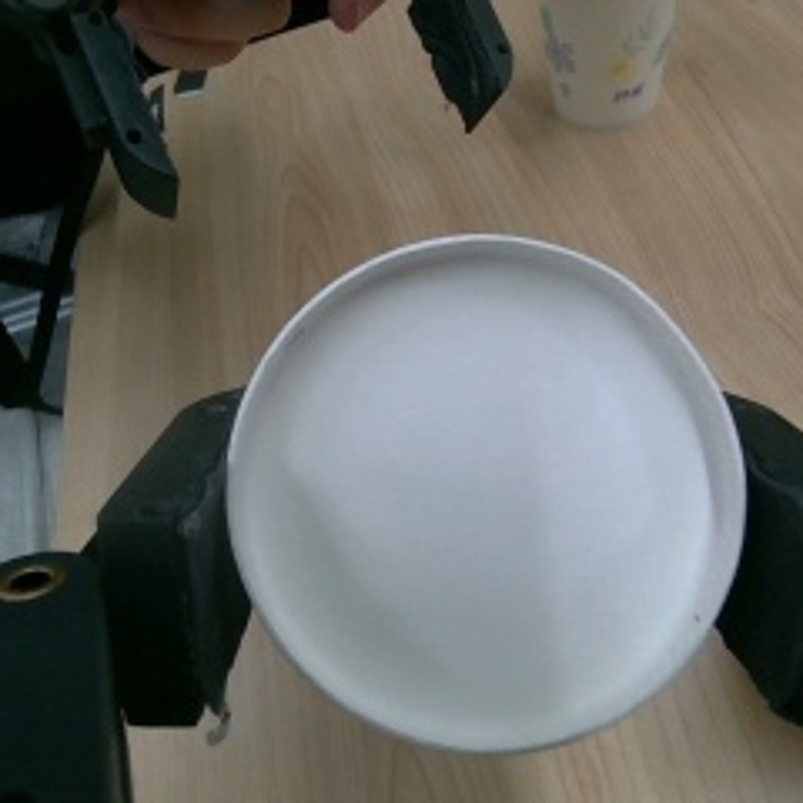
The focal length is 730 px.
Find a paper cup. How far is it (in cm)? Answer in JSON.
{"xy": [486, 493], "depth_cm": 8.0}
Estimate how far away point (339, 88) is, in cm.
43.7
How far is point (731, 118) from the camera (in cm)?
35.6
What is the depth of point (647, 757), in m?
0.213
